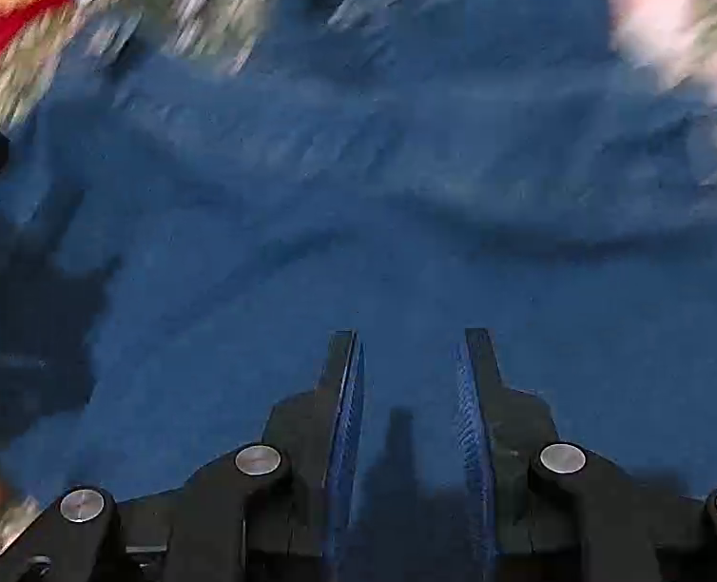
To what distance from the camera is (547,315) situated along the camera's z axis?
0.18 metres

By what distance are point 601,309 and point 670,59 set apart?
108 mm

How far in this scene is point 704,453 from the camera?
0.486ft

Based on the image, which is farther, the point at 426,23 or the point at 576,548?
the point at 426,23

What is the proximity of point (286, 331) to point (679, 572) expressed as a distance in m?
0.17

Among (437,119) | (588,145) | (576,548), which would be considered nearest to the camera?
(576,548)

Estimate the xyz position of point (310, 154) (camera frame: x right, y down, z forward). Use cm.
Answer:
(-2.0, -5.6, 23.8)

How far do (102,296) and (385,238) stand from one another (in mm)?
132

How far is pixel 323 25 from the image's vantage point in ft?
0.81

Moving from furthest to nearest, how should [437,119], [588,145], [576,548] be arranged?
[437,119]
[588,145]
[576,548]

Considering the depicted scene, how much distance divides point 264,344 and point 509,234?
99mm

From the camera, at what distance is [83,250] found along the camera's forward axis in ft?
0.85

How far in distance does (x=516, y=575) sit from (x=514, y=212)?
0.462ft

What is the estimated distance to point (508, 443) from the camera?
8.7cm

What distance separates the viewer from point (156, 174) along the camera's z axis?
249 mm

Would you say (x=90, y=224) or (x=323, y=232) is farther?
(x=90, y=224)

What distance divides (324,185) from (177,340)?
8.7 cm

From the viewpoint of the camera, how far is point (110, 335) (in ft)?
0.78

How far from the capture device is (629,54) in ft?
0.57

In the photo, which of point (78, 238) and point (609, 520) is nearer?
point (609, 520)

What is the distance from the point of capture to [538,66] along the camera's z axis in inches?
7.45

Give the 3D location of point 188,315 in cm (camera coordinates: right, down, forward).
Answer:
(-6.9, 1.1, 23.4)

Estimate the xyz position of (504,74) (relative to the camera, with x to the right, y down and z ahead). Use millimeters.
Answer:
(53, -79, 199)
